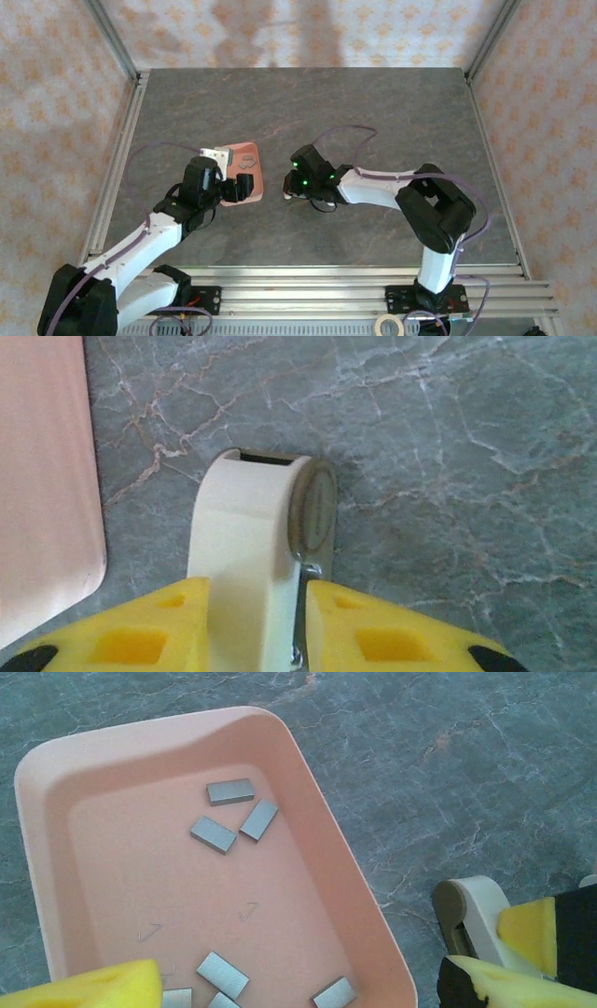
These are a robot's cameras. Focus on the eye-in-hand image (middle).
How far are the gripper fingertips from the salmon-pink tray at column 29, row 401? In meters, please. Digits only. 0.097
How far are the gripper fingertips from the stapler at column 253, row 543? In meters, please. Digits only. 0.014
